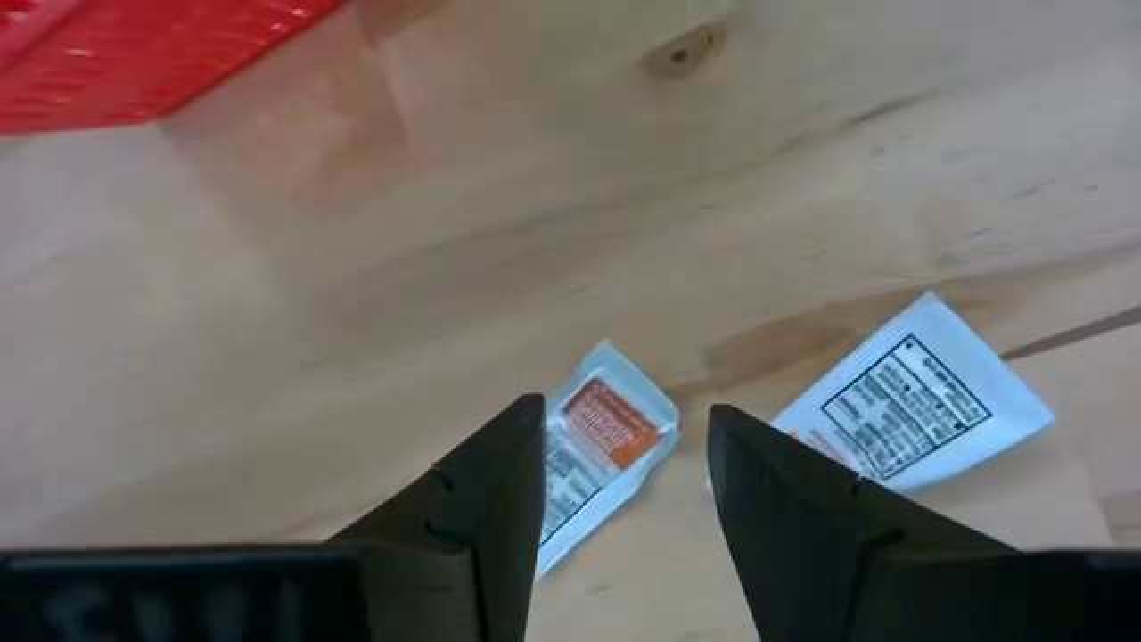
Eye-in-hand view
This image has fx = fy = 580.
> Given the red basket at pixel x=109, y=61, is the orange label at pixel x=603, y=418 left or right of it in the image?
right
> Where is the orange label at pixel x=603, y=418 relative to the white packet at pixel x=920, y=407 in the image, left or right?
left
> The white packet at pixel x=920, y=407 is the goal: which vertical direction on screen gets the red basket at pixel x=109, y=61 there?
down
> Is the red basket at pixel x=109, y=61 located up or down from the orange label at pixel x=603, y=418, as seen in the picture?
up
